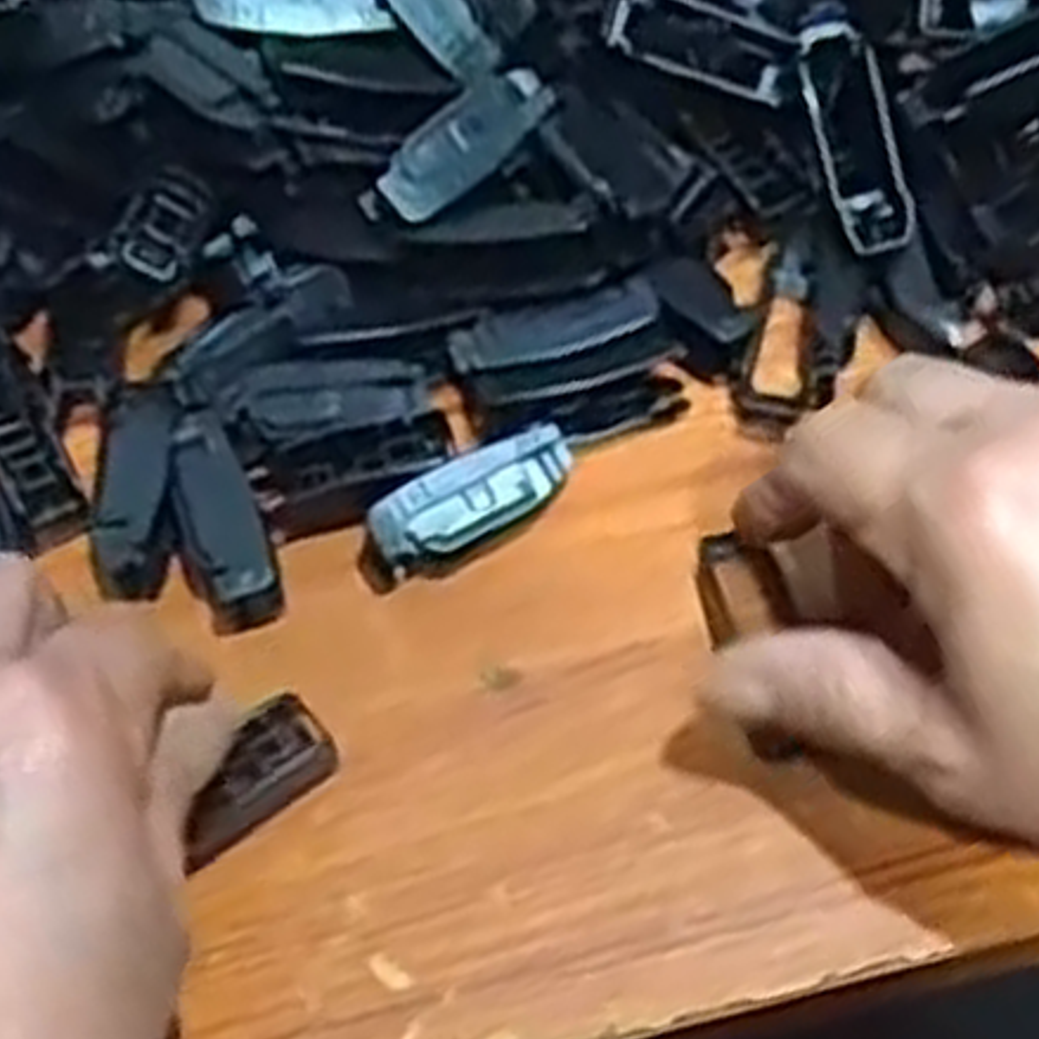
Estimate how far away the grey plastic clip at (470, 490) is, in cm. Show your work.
Edge pixels: (373, 547), (570, 449)
Real span ≈ 5.0 cm
Span in pixels = √((570 − 373)² + (547 − 449)²) = 220 px
Focal length ≈ 1790 px
Distance from the camera = focal length × real span / span in pixels = 1790 × 5.0 / 220 = 40.7 cm
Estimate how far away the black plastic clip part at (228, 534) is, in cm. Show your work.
Edge pixels: (182, 416), (260, 626)
Real span ≈ 5.1 cm
Span in pixels = √((260 − 182)² + (626 − 416)²) = 224 px
Distance from the camera = focal length × real span / span in pixels = 1790 × 5.1 / 224 = 40.8 cm
